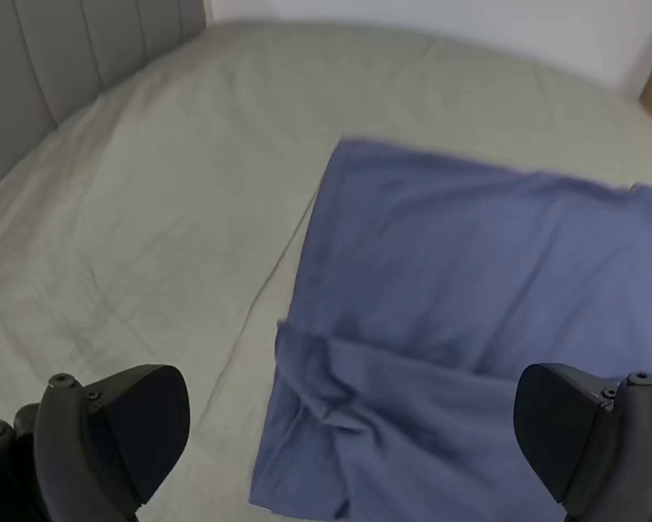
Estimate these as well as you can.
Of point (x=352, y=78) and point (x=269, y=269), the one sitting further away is point (x=352, y=78).
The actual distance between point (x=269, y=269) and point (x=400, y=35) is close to 0.753 m.
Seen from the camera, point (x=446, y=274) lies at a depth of 0.256 m.
